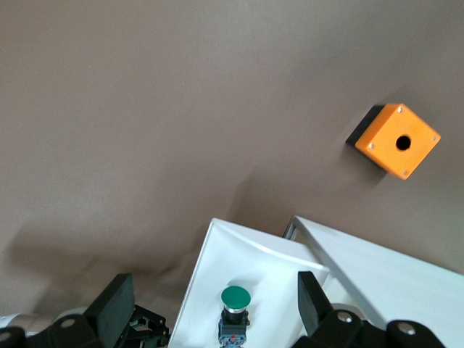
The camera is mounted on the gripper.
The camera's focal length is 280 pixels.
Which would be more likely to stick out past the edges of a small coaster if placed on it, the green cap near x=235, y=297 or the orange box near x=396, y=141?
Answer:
the orange box
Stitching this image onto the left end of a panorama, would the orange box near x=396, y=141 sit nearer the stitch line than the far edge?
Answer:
yes
